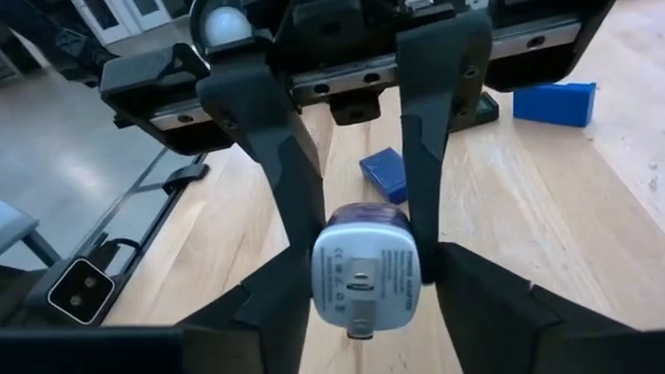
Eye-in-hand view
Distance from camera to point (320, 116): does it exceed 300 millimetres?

yes

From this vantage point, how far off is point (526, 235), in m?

0.241 metres, roughly.

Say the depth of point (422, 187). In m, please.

0.111 metres from the camera.

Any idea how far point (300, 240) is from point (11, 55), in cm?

Just about 604.8 centimetres.

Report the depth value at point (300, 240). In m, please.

Maybe 0.117 metres.

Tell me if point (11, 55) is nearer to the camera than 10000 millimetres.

yes

